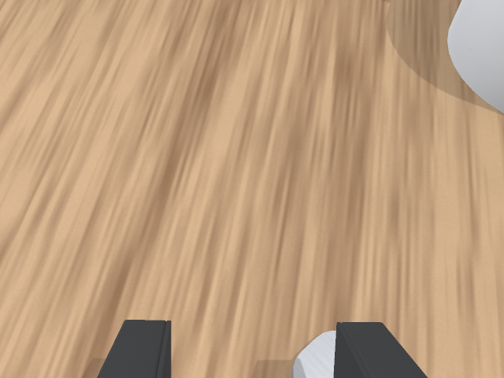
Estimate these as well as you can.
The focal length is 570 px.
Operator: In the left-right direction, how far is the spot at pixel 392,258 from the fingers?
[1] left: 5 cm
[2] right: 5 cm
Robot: 2
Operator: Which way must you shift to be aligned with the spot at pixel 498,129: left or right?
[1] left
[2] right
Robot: 2
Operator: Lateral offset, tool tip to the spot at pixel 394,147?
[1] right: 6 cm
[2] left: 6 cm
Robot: 1
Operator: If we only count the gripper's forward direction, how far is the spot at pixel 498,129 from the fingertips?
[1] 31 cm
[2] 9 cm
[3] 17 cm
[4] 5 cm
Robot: 2
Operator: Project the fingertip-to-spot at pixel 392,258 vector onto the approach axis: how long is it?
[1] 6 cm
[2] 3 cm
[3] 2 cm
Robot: 1
